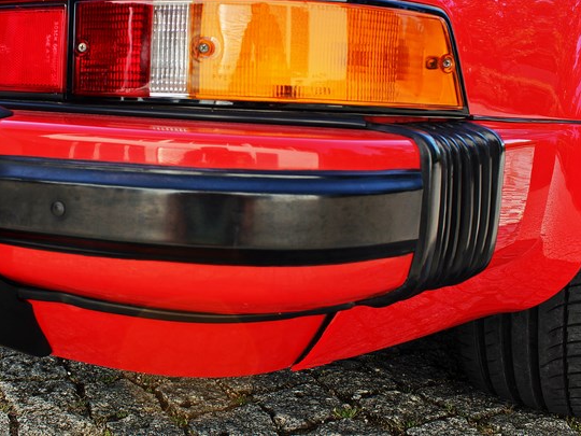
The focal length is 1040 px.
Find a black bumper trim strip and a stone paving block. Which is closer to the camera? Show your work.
Black bumper trim strip: pixel (195, 206), depth ≈ 78.3 cm
Stone paving block: pixel (401, 409), depth ≈ 121.1 cm
Depths: 78.3 < 121.1
Answer: black bumper trim strip
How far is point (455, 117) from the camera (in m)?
0.914
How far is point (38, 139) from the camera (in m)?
0.828
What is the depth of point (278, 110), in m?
0.861
